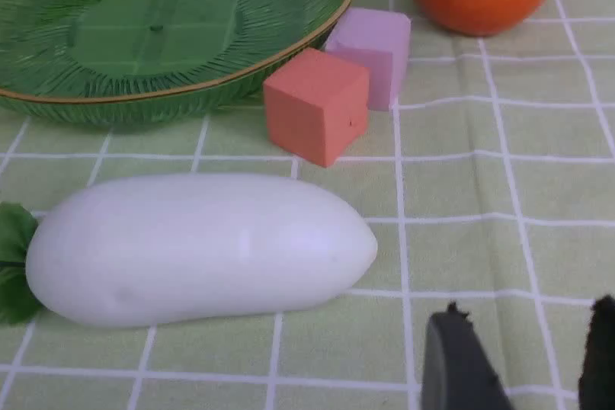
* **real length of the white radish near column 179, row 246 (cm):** 13
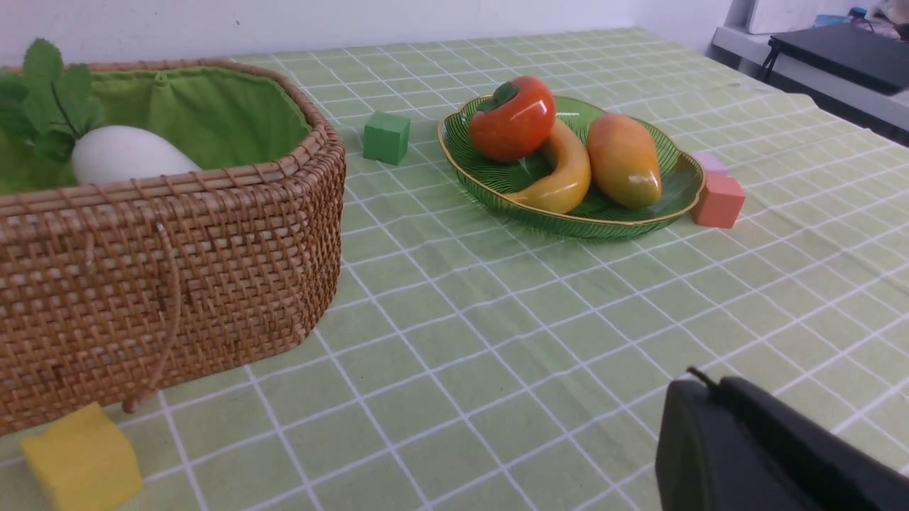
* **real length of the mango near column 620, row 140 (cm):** 9
